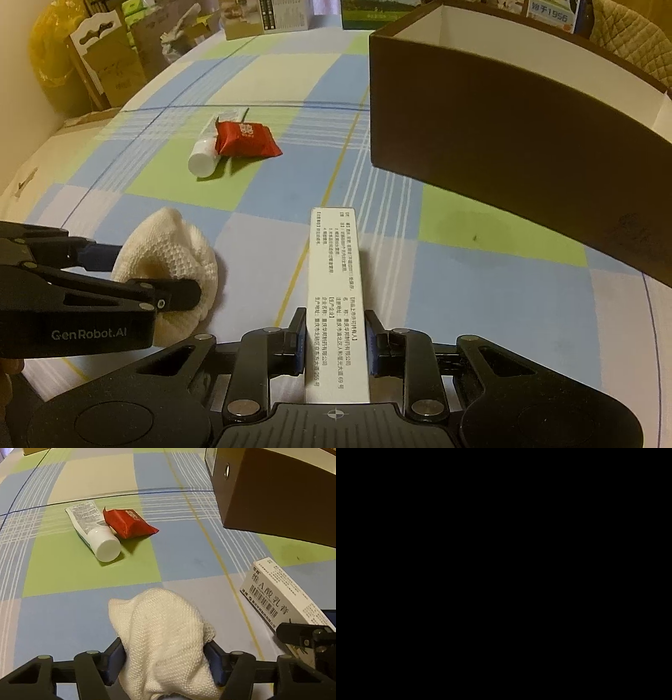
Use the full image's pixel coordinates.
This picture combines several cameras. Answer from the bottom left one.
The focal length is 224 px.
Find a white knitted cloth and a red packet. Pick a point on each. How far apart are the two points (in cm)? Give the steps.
White knitted cloth: at (166, 637), depth ≈ 12.8 cm
Red packet: at (129, 522), depth ≈ 22.0 cm
Difference in the image plane ≈ 10.3 cm
Depth difference = 22.0 − 12.8 = 9.2 cm
Total distance = √(difference in the image plane² + depth difference²) = √(10.3² + 9.2²) = 13.8 cm
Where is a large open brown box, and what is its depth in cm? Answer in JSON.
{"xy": [305, 500], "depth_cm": 22.5}
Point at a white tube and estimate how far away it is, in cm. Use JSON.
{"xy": [94, 530], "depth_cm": 22.0}
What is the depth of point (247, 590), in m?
0.21
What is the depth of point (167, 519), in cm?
27.8
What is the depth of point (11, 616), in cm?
18.1
